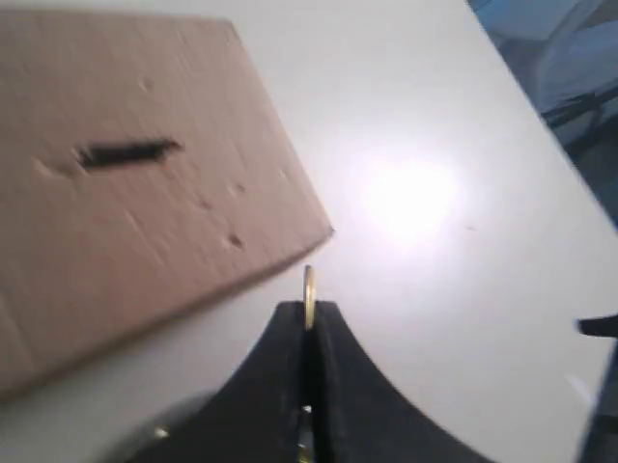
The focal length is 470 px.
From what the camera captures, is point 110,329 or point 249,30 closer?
point 110,329

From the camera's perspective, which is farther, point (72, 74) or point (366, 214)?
point (366, 214)

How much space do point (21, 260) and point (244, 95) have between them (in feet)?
0.447

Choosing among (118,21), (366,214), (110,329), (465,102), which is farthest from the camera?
(465,102)

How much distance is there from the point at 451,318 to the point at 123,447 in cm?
29.4

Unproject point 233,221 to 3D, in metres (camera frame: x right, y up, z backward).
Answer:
(-0.034, -0.005, -0.220)

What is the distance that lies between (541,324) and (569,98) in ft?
5.617

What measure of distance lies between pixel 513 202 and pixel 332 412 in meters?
0.583

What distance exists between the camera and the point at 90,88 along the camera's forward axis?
0.203 meters

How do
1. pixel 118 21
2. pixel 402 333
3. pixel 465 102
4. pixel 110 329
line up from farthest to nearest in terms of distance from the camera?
1. pixel 465 102
2. pixel 402 333
3. pixel 118 21
4. pixel 110 329

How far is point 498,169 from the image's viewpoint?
0.609 meters

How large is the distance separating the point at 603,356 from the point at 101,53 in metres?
0.601

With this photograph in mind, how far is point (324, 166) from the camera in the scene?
1.397 ft

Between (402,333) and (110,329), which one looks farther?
(402,333)

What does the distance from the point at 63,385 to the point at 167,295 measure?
109 millimetres

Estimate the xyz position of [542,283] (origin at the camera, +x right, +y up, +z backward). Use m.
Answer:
(0.269, -0.084, -0.549)

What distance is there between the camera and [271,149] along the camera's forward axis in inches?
9.90

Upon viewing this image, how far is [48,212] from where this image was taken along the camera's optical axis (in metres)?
0.176

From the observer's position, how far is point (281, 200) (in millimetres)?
242

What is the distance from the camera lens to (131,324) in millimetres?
178

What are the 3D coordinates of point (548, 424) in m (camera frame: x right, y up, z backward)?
(0.225, -0.200, -0.446)

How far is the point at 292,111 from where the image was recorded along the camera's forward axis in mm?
430

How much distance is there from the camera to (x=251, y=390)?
0.077 m
